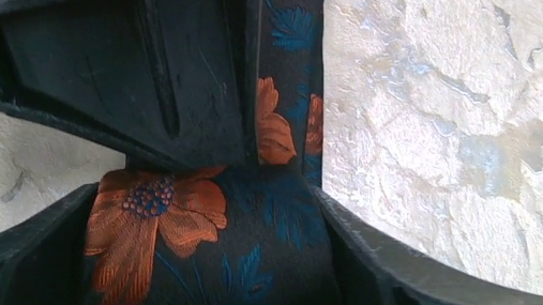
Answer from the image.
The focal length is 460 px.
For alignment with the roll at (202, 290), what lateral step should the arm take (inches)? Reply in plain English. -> Roughly 0.1 in to the right for the roll at (202, 290).
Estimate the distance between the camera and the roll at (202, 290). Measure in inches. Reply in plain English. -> The roll at (202, 290) sits about 4.1 in away.
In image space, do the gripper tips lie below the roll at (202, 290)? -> No.
